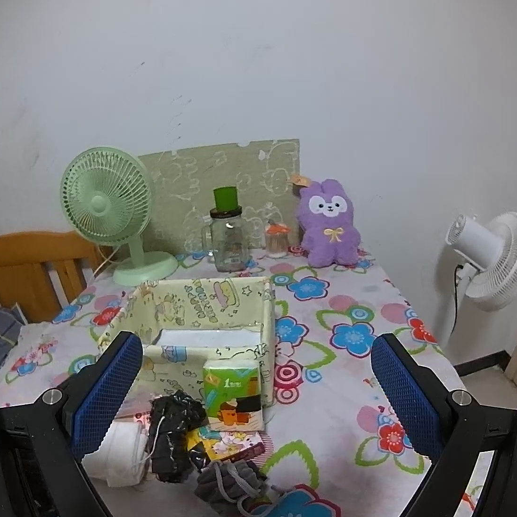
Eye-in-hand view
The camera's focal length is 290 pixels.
Out of the black crumpled bag at (174, 431) and the yellow fabric bin at (183, 355), which one is the farther away?
=> The yellow fabric bin
Depth to the white floor fan at (494, 261), please.
=> 570mm
I'm curious how wide the purple plush at (329, 223) is.
=> 129mm
The green desk fan at (108, 209) or the white cloth roll at (115, 455), farther from camera?
=> The green desk fan
farther from camera: the green tissue pack at (233, 400) or the grey scrunchie-like ball at (230, 483)?
=> The green tissue pack
